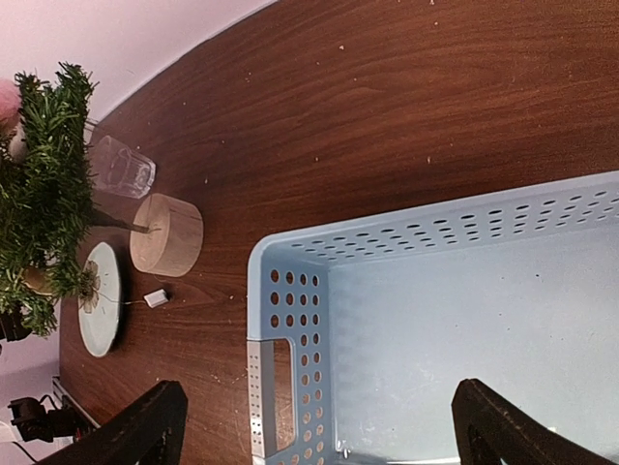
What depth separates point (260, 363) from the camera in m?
0.19

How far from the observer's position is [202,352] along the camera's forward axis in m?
0.33

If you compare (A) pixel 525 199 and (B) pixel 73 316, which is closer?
(A) pixel 525 199

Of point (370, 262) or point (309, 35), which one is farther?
point (309, 35)

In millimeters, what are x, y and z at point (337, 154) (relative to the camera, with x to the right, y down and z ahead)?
(21, -69, 294)

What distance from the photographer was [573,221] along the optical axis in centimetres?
15.5

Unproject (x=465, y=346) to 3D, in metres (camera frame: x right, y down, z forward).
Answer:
(0.104, 0.080, 0.200)

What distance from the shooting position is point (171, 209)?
1.109ft

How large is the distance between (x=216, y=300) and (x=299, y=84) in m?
0.25

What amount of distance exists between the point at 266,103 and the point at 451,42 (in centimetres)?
21.5

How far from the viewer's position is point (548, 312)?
0.17m

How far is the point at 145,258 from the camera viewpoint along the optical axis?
1.120 ft

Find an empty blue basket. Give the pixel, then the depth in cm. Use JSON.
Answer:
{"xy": [290, 291], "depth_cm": 22.1}

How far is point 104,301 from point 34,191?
1.040 ft

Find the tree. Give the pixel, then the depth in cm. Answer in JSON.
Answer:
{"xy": [44, 194], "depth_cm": 22.5}

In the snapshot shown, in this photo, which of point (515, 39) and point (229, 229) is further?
point (229, 229)

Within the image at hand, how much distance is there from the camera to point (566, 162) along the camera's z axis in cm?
18.8

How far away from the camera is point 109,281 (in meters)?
0.47

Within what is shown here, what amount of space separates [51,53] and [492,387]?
0.91 m
